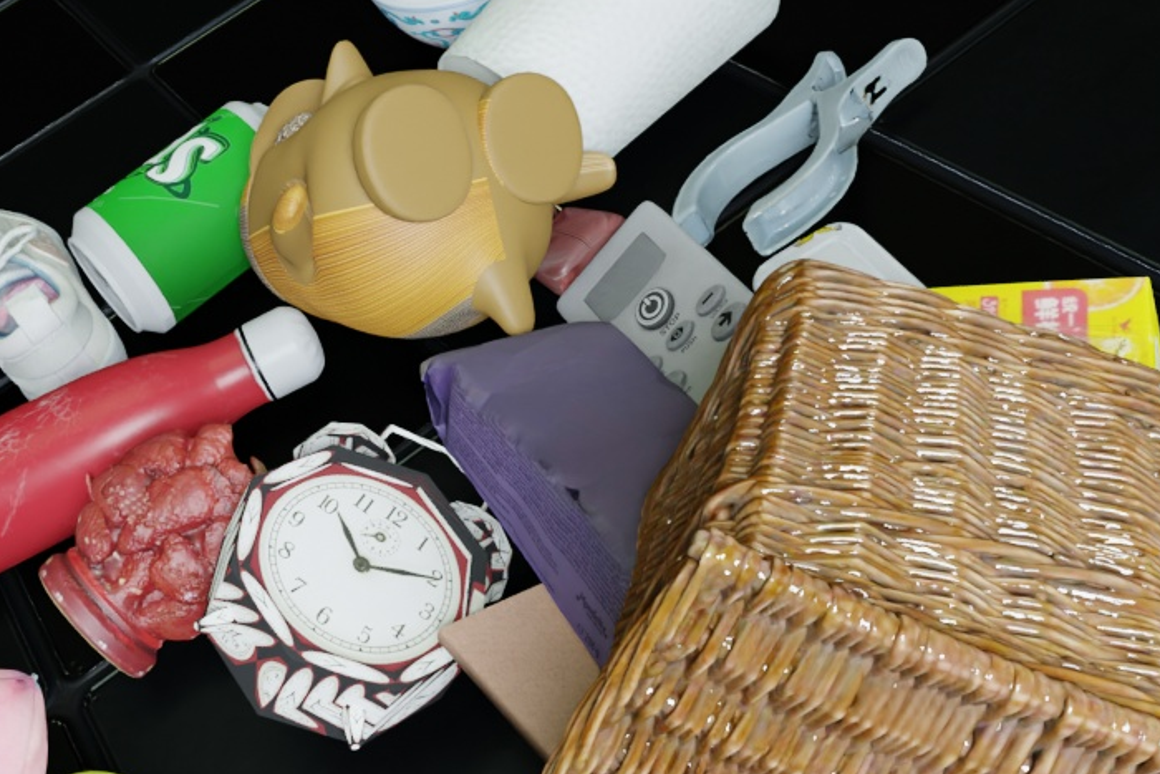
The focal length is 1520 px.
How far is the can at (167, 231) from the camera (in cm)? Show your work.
Opposite edges: (70, 251), (266, 106)
Real span ≈ 14.5 cm
Span in pixels = sqrt((266 - 70)^2 + (251 - 106)^2) = 244 px
Depth = focal length * real span / span in pixels = 1520 * 14.5 / 244 = 90.3 cm
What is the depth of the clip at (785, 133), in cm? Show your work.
Opposite edges: (701, 245), (921, 42)
Real span ≈ 16.0 cm
Span in pixels = sqrt((921 - 701)^2 + (245 - 42)^2) = 299 px
Depth = focal length * real span / span in pixels = 1520 * 16.0 / 299 = 81.3 cm
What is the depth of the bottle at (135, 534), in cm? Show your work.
Opposite edges: (227, 423), (95, 650)
Real span ≈ 12.4 cm
Span in pixels = sqrt((227 - 95)^2 + (650 - 423)^2) = 263 px
Depth = focal length * real span / span in pixels = 1520 * 12.4 / 263 = 71.7 cm
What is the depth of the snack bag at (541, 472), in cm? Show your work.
Opposite edges: (423, 365), (614, 636)
Real span ≈ 13.9 cm
Span in pixels = sqrt((614 - 423)^2 + (636 - 365)^2) = 332 px
Depth = focal length * real span / span in pixels = 1520 * 13.9 / 332 = 63.6 cm
